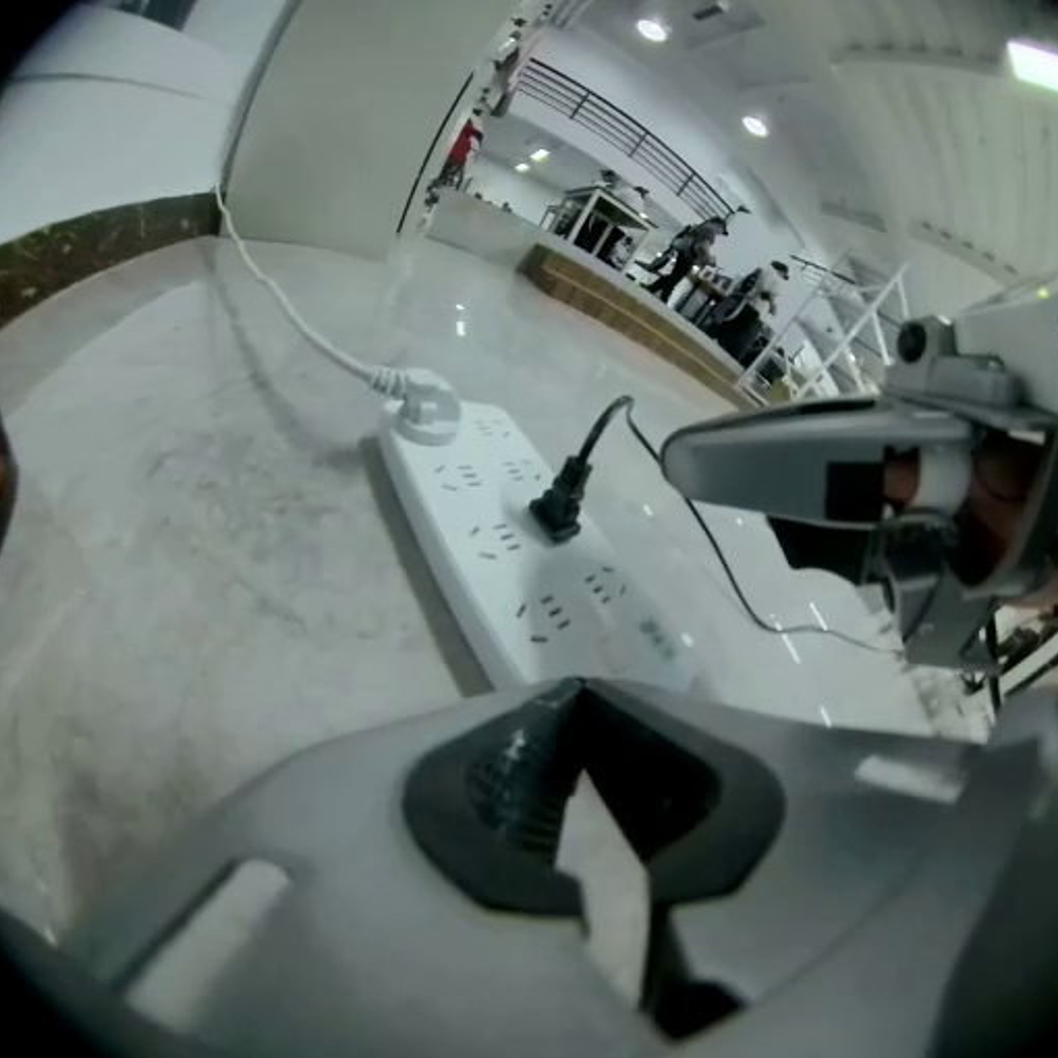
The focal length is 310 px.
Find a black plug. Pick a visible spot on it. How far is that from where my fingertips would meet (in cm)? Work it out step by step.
Where the fingertips would meet: at (588, 667), depth: about 11.0 cm
Black plug: at (552, 511), depth: about 15.2 cm
Forward = object depth - fingertip depth = 15.2 - 11.0 = 4.2 cm
Right of the fingertips: about -1.5 cm
Down from the fingertips: about -5.9 cm
Straight-line distance = sqrt(forward^2 + right^2 + down^2) = sqrt(4.2^2 + (-1.5)^2 + (-5.9)^2) = 7.4 cm
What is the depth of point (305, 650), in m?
0.09
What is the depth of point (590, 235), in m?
3.00
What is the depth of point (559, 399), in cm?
36.7
